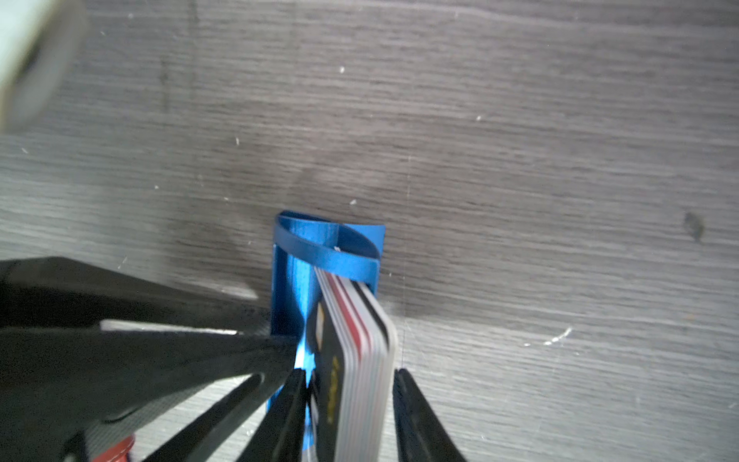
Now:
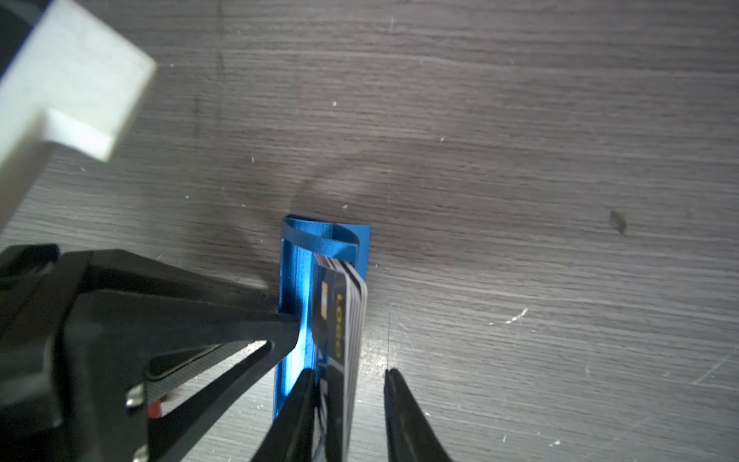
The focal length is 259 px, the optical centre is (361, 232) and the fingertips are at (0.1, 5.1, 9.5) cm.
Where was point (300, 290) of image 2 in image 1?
[297, 305]
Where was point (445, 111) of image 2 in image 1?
[484, 81]
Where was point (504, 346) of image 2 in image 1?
[541, 370]
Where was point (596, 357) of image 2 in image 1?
[650, 385]
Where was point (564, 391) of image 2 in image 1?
[607, 422]
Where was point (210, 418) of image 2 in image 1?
out of view
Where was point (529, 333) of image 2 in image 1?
[571, 356]
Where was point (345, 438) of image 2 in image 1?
out of view
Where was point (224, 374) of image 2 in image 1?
[200, 416]
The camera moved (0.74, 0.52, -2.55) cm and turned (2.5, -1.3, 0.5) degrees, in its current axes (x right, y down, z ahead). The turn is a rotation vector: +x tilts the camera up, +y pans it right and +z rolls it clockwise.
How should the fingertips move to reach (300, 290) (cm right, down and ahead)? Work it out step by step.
Match in image 1: (297, 305)
Lens distortion: small
Corrected for the turn = (297, 305) rotated by (-2.5, 1.3, -0.5) degrees = (303, 317)
Parallax in y = 317 - 290 = 27 px
Pixels from centre = 317 - 232 = 85 px
Depth = (focal length × move down - pixels from centre × move ahead) / parallax = (259 × 0.52 - 85 × (-2.55)) / 27 = (134.68 - (-216.75)) / 27 = 351.43 / 27 = 13.0 cm
Right of the camera ≈ -3.0 cm
Down from the camera ≈ 2.7 cm
From the fingertips = (right, down, depth) - fingertips = (-3.0, 2.7, 13.0) - (0.1, 5.1, 9.5) = (-3.1, -2.4, 3.5) cm
Between the fingers? no
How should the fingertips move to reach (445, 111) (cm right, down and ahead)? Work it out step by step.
Match in image 1: (484, 81)
Lens distortion: small
Corrected for the turn = (484, 81) rotated by (-2.5, 1.3, -0.5) degrees = (487, 93)
Parallax in x = 487 - 445 = 42 px
Pixels from centre = 487 - 361 = 126 px
Depth = (focal length × move right - pixels from centre × move ahead) / parallax = (259 × 0.74 - 126 × (-2.55)) / 42 = (191.66 - (-321.3)) / 42 = 512.96 / 42 = 12.2 cm
Right of the camera ≈ 4.0 cm
Down from the camera ≈ -5.3 cm
From the fingertips = (right, down, depth) - fingertips = (4.0, -5.3, 12.2) - (0.1, 5.1, 9.5) = (3.9, -10.4, 2.7) cm
Between the fingers? no
